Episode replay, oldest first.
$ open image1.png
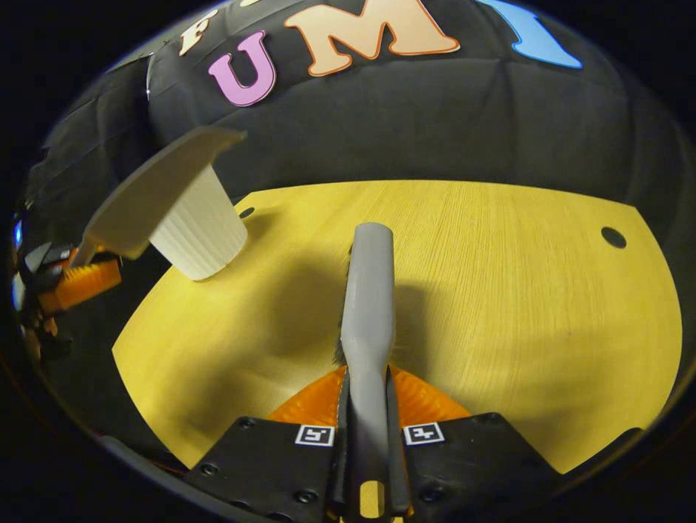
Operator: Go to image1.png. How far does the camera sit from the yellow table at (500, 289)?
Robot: ~230mm.
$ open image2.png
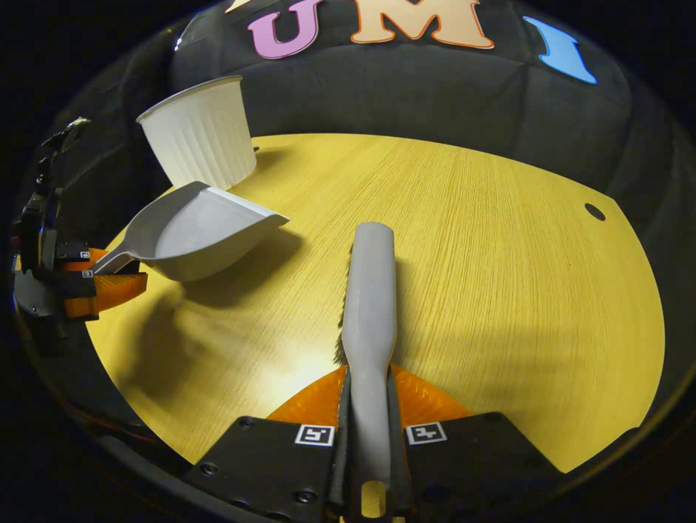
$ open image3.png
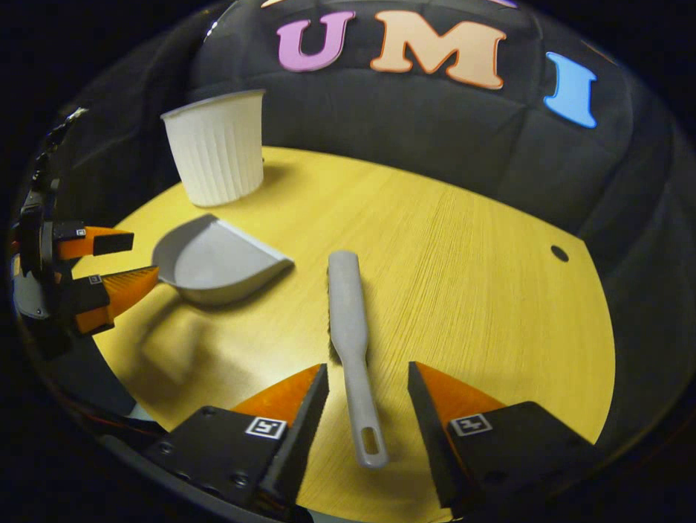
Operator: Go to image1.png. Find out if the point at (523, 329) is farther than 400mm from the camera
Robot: Nope.
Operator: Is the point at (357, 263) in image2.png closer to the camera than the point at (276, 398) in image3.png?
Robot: Nope.
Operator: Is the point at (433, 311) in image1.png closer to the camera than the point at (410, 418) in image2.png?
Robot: Nope.
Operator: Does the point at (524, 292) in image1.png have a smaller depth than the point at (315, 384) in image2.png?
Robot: Nope.
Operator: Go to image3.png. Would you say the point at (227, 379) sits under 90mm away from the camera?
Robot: Nope.
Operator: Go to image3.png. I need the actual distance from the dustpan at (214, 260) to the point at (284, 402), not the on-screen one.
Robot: ~252mm.
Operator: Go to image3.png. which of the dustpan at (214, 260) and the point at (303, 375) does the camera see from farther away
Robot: The dustpan at (214, 260).
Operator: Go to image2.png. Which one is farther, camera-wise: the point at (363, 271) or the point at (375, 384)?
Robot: The point at (363, 271).
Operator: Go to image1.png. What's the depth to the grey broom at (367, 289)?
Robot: ~136mm.
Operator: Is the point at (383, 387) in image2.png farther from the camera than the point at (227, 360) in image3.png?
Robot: Nope.
